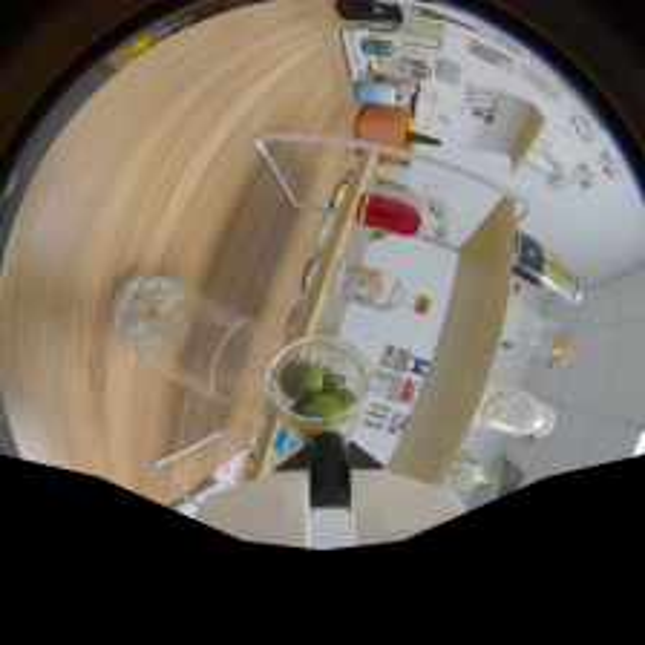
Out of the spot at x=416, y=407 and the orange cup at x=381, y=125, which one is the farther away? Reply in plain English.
The farther one is the orange cup at x=381, y=125.
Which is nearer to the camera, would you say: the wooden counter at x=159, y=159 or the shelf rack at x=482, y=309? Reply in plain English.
The nearer one is the wooden counter.
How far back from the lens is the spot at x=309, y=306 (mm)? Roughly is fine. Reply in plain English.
Its depth is about 219 mm.
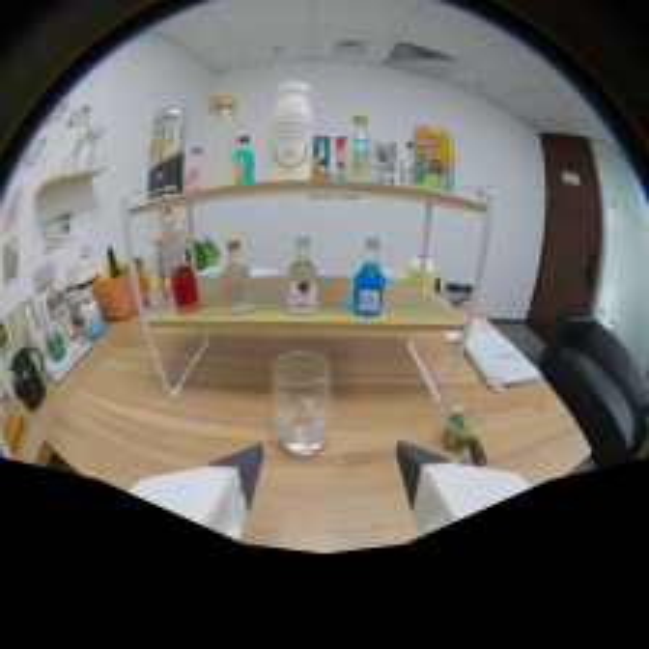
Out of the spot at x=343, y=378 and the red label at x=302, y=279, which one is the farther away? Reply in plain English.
The farther one is the spot at x=343, y=378.
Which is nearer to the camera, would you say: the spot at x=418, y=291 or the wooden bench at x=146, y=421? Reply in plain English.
The nearer one is the wooden bench at x=146, y=421.
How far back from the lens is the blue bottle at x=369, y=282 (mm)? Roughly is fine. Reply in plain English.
Its depth is about 308 mm.
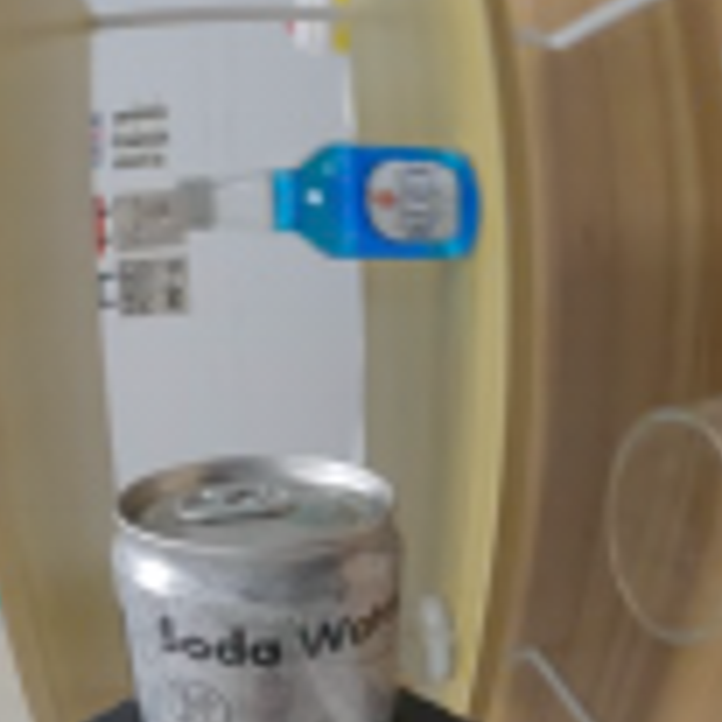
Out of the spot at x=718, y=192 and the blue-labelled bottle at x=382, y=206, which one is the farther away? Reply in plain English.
The farther one is the spot at x=718, y=192.
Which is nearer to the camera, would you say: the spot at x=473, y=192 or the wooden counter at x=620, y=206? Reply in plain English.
The nearer one is the spot at x=473, y=192.
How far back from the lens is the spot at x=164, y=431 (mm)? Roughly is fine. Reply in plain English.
Its depth is about 1982 mm.
